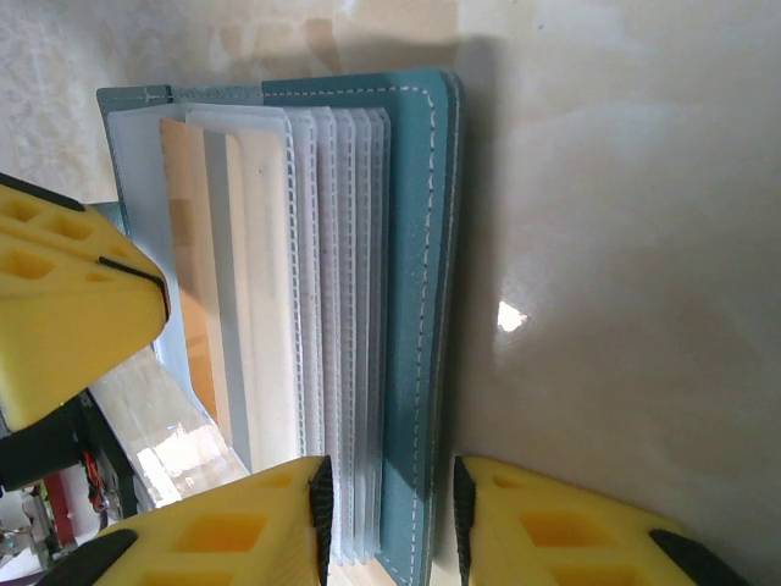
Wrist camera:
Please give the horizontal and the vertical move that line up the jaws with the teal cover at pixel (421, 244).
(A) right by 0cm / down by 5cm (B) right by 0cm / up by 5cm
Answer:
B
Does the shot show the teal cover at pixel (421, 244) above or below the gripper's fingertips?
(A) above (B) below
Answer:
A
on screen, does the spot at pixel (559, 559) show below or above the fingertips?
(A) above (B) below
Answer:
B
